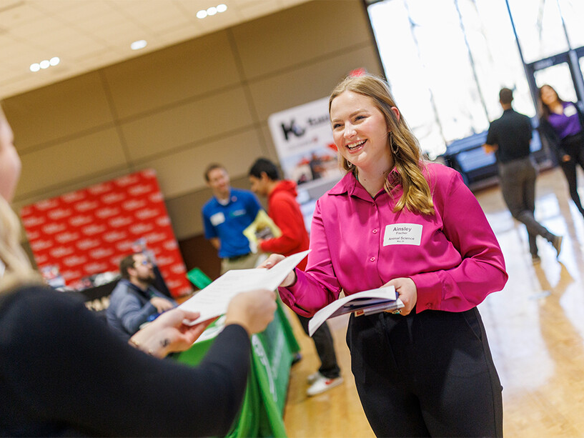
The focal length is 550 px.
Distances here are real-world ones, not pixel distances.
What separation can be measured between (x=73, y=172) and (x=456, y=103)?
745cm

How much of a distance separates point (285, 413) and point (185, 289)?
5744 millimetres

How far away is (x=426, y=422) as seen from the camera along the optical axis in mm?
1514

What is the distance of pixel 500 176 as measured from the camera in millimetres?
5335

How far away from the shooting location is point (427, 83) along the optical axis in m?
11.0

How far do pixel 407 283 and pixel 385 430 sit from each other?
0.45 metres

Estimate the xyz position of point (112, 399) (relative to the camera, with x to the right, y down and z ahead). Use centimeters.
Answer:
(-24, 24, 72)

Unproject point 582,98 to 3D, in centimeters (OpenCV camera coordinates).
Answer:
(583, -243, 1118)

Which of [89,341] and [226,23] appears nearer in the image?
[89,341]

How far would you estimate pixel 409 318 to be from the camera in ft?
4.96

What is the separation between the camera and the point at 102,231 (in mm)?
9105

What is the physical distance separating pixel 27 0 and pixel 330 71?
16.5 ft

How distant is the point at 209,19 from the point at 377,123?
728cm

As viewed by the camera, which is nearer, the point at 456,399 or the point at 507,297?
the point at 456,399

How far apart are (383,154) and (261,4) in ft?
24.2

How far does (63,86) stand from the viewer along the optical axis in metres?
9.31

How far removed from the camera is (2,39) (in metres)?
6.22

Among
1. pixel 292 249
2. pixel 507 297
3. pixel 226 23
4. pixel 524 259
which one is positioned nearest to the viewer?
pixel 292 249

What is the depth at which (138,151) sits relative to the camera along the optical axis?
30.9 ft

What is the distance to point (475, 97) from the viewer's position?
436 inches

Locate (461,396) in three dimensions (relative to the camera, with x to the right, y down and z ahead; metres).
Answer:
(0.44, 0.47, 1.45)

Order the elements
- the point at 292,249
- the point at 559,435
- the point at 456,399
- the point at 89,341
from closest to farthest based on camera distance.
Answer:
the point at 89,341
the point at 456,399
the point at 559,435
the point at 292,249
